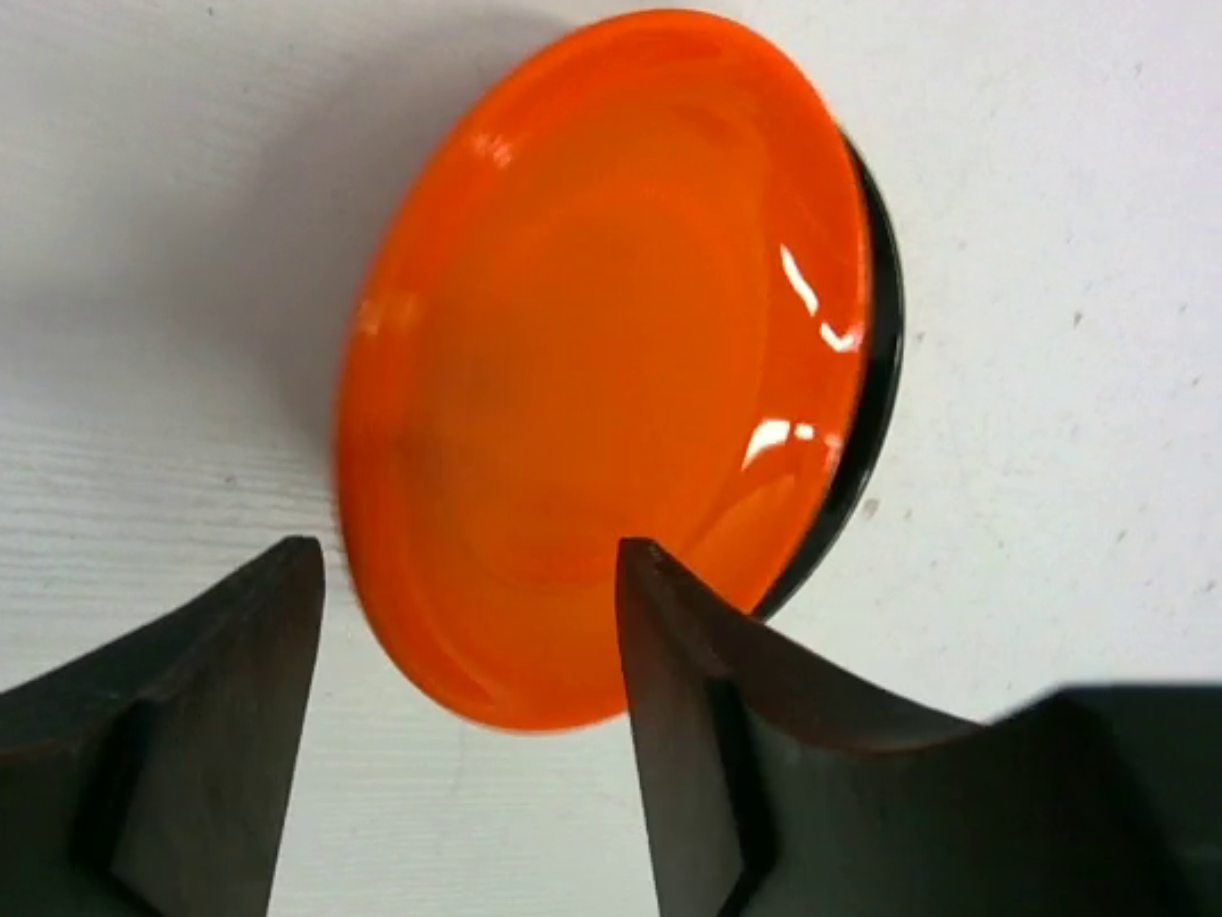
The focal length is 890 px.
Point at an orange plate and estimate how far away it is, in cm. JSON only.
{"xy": [608, 340], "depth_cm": 21.1}
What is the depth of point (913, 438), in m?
0.282
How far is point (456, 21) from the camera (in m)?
0.194
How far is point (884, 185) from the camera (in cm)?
24.7
